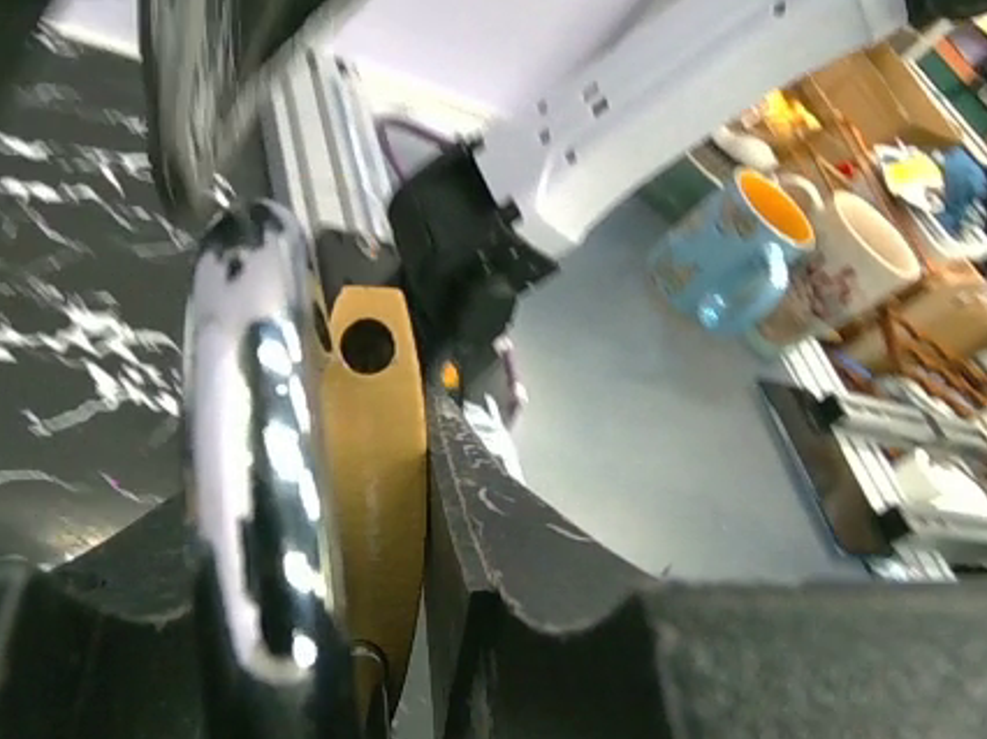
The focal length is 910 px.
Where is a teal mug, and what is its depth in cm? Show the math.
Pixel: (724, 265)
Edge pixels: (680, 312), (793, 199)
Size in the image = √((793 - 680)² + (312 - 199)²) = 160 px
Actual size ≈ 13.5 cm
Depth = focal length · actual size / size in the image = 910 · 13.5 / 160 = 76.8 cm
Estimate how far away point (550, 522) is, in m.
0.093
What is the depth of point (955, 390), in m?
2.509
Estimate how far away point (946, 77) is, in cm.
378.7
